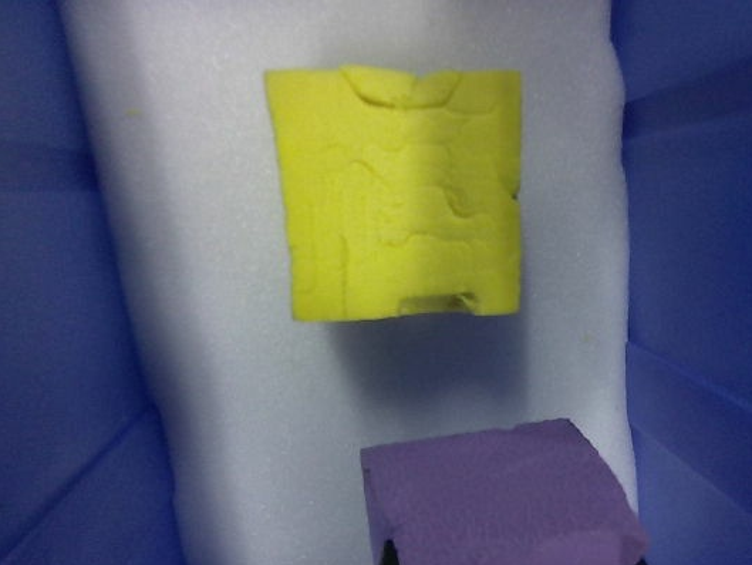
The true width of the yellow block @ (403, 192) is fifty-eight millimetres.
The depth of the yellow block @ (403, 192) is one hundred sixty-one millimetres.
